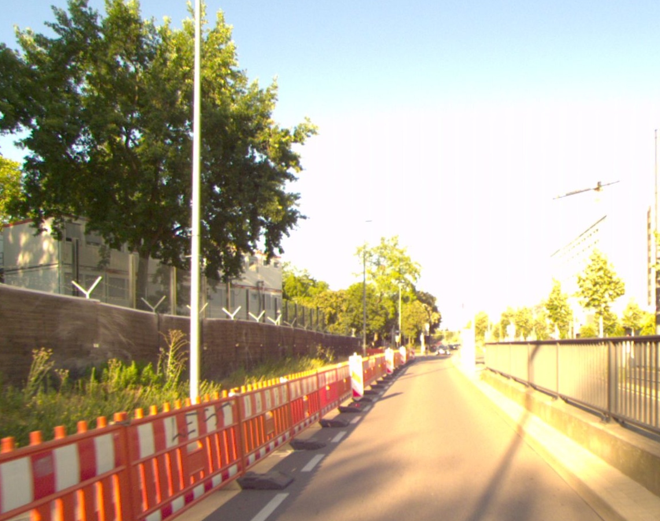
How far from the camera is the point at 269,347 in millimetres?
21285

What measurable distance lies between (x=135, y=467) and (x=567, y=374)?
226 inches

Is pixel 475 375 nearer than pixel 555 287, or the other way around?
pixel 475 375

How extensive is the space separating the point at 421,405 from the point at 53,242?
85.7ft

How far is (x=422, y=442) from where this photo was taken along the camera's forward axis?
330 inches

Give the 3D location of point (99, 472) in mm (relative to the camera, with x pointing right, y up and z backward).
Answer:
(-1518, -1454, -3736)

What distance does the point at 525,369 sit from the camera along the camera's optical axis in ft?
34.2

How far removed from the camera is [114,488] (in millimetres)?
3873

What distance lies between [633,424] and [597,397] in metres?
1.22

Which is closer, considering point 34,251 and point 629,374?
point 629,374

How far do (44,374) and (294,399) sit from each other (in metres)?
3.43

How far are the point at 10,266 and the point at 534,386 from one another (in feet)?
112

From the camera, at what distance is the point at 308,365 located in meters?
22.6

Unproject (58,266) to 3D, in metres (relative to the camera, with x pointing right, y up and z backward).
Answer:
(-14.11, -0.70, -32.15)

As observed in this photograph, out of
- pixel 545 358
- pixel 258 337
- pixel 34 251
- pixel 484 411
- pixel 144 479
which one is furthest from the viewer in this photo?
pixel 34 251

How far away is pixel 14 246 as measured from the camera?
35.3m

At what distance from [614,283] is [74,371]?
2358 cm

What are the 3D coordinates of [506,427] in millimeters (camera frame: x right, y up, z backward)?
(3263, -3029, -8895)

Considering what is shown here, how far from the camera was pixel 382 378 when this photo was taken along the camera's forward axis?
890 inches

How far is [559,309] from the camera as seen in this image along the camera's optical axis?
3404cm

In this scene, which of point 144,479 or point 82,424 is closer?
point 144,479

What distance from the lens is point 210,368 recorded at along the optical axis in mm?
15988

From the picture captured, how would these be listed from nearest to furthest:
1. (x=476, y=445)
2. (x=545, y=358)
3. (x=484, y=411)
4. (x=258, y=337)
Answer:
(x=476, y=445)
(x=545, y=358)
(x=484, y=411)
(x=258, y=337)
